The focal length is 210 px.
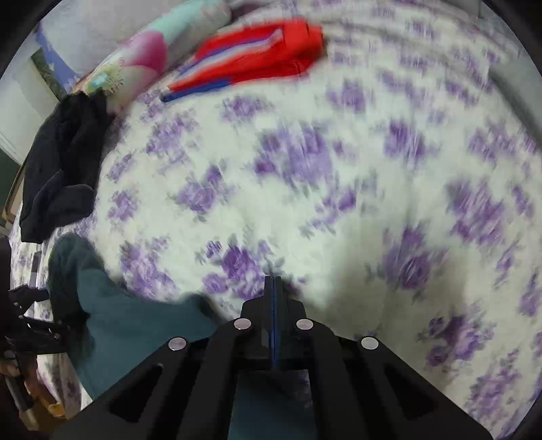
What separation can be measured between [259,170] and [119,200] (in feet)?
0.587

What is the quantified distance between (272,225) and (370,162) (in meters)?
0.090

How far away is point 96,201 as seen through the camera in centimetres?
21.7

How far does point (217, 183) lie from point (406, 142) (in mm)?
168

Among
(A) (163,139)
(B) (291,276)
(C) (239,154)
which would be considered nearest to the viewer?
(B) (291,276)

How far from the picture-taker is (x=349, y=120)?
16.2 cm

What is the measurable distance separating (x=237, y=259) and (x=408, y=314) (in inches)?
4.59

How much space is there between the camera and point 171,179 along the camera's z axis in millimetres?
185

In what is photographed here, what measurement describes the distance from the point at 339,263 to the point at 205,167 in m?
0.140

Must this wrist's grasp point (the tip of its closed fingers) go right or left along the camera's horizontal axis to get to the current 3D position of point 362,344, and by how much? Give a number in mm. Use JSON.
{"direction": "right", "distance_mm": 33}

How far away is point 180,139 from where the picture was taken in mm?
207

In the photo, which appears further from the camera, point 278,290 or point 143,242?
point 143,242

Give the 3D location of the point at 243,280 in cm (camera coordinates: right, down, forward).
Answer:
(-1.8, 3.3, 13.1)

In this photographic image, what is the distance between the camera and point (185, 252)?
0.150 metres

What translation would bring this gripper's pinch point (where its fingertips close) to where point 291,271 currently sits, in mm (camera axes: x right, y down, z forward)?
(11, -10, -2)

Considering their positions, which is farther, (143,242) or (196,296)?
(143,242)

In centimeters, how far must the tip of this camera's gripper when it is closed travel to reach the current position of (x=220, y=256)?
4.3

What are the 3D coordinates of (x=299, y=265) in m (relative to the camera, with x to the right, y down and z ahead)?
(0.017, 0.023, 0.127)

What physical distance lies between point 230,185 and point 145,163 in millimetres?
136

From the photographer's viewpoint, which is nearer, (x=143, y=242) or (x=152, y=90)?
(x=143, y=242)

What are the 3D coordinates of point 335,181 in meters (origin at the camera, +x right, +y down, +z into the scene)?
(0.046, -0.035, 0.144)

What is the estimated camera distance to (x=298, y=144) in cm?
16.3

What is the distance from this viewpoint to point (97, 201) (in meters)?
0.216

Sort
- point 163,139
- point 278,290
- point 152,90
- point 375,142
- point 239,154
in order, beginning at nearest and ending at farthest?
1. point 278,290
2. point 375,142
3. point 239,154
4. point 163,139
5. point 152,90

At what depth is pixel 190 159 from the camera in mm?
189

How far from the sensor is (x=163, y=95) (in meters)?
0.250

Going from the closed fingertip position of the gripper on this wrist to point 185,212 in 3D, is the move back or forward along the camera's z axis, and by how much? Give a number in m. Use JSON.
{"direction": "forward", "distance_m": 0.036}
